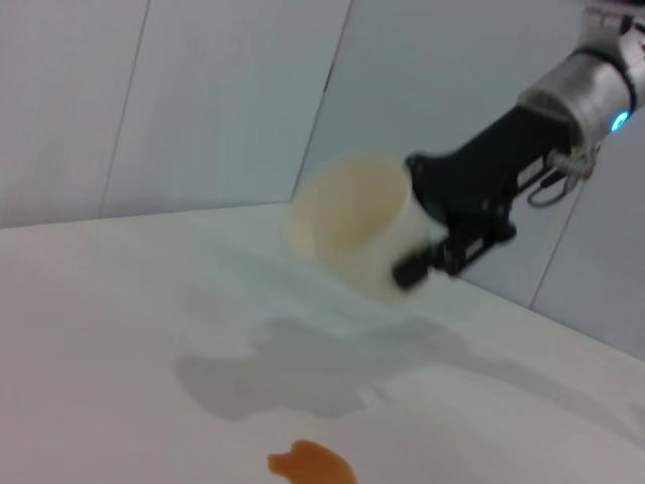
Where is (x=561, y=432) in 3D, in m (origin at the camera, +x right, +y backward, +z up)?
(0.206, -0.519, -0.157)

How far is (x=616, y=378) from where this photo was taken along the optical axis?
0.71 metres

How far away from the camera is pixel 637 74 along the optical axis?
38.9 centimetres

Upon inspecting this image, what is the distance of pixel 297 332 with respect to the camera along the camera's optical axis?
0.52m

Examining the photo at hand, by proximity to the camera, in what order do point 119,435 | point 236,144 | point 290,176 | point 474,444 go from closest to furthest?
1. point 119,435
2. point 474,444
3. point 236,144
4. point 290,176

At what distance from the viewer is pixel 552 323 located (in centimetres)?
84.5

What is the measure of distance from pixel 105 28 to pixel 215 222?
254 mm

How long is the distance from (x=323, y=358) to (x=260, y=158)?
0.43m

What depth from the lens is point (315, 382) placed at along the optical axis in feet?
1.46

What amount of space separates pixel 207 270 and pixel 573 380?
400 millimetres

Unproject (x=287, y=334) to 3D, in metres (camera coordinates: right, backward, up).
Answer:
(-0.023, -0.506, -0.074)

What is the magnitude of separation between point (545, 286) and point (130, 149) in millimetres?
572

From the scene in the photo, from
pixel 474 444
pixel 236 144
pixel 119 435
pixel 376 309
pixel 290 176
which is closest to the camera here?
pixel 119 435

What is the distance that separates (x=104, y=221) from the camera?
603 millimetres

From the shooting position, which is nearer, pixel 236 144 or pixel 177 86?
pixel 177 86

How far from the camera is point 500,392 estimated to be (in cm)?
55.1

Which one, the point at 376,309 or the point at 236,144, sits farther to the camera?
the point at 236,144

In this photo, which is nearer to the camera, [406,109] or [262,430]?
[262,430]

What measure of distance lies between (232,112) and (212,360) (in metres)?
0.42

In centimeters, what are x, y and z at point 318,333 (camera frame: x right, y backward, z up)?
(0.3, -53.1, -7.7)

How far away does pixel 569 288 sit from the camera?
838 millimetres

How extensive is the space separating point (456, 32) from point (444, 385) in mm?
532

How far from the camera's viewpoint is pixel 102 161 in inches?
24.13
